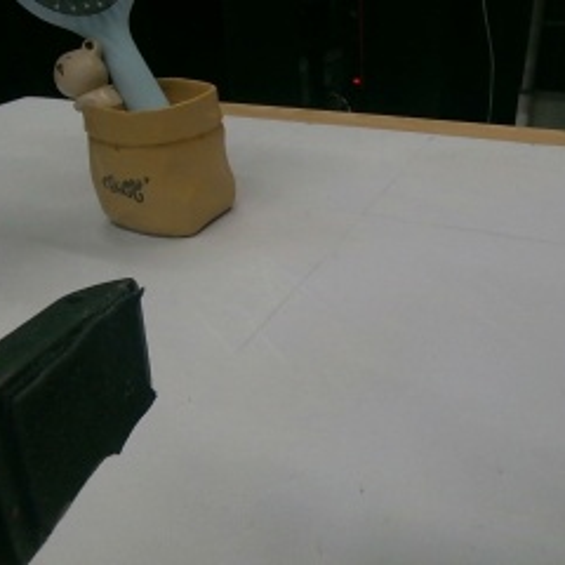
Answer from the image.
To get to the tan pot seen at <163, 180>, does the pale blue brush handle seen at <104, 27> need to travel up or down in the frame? down
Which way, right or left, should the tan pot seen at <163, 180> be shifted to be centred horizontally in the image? right
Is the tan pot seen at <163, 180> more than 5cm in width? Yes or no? yes
